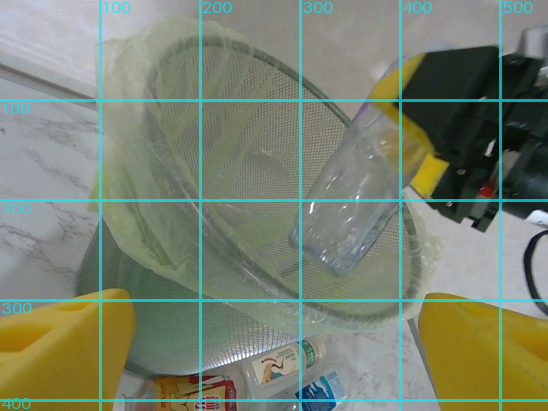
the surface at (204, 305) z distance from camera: 8 in
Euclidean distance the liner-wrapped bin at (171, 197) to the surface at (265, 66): 9 in
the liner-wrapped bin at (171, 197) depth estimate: 6 in
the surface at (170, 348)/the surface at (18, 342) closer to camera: the surface at (18, 342)
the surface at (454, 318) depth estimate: 3 in
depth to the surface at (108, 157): 7 in
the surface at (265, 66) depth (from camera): 13 in
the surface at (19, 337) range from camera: 3 in
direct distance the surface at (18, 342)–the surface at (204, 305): 6 in
